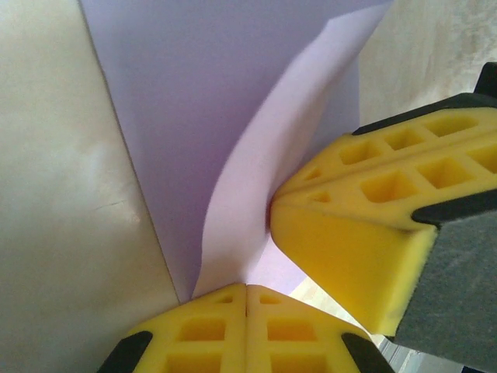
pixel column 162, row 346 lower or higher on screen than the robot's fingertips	lower
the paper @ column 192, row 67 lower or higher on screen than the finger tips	higher
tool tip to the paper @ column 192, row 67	6.8 centimetres
